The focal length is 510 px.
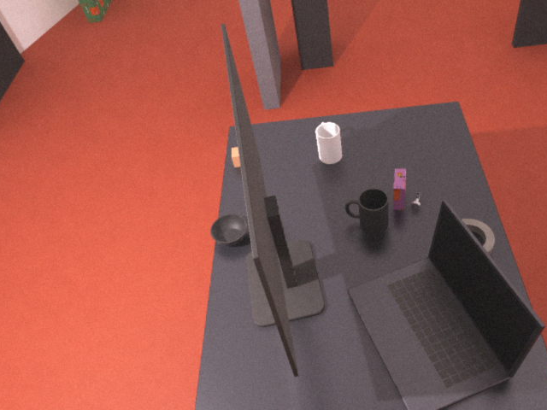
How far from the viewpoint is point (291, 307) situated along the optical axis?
1.18 metres

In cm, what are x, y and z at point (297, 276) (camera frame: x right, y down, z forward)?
(6.0, 17.4, 123.1)

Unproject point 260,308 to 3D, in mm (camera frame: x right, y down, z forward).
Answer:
(-30, 244, 1190)

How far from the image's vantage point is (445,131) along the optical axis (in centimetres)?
148.7

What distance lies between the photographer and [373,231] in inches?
50.23

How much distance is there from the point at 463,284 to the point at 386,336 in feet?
0.66

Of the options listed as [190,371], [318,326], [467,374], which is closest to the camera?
[467,374]

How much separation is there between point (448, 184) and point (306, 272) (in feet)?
1.54

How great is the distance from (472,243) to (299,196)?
54.9cm

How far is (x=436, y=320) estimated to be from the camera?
1.09 metres

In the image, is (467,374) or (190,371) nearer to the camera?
(467,374)

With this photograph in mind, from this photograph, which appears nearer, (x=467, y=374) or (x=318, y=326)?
(x=467, y=374)

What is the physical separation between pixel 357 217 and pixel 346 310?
260mm

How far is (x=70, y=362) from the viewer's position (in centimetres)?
195.0

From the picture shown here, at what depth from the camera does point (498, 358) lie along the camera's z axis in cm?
100.5

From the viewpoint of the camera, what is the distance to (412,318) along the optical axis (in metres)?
1.10

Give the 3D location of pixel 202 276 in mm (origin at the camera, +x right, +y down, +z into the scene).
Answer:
(-289, 295, 2105)

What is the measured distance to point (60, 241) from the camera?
237.7 centimetres

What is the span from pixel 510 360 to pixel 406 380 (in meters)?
0.21

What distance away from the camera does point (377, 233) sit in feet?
4.20

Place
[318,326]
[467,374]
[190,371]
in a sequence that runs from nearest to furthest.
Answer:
[467,374]
[318,326]
[190,371]

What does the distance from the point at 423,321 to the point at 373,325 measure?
0.363 ft

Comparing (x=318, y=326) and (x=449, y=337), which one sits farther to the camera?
(x=318, y=326)
